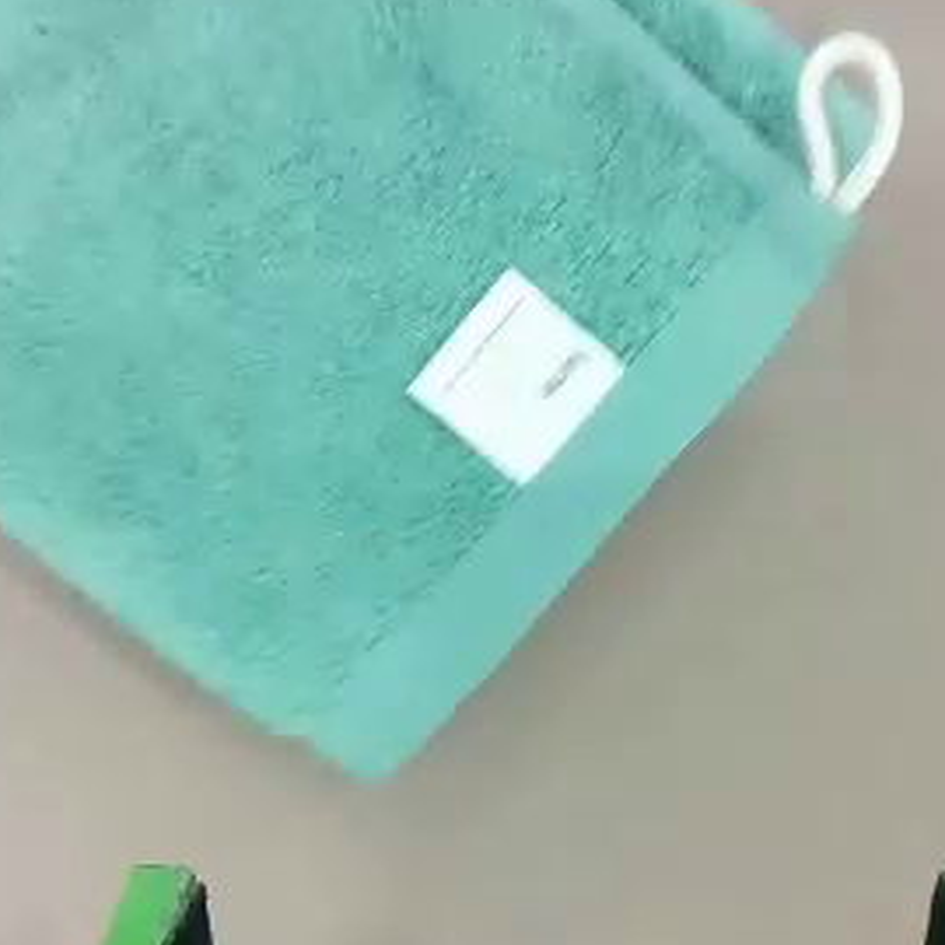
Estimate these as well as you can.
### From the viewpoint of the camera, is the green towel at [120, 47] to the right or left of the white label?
left

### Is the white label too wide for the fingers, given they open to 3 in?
no

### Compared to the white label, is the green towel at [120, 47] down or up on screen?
up

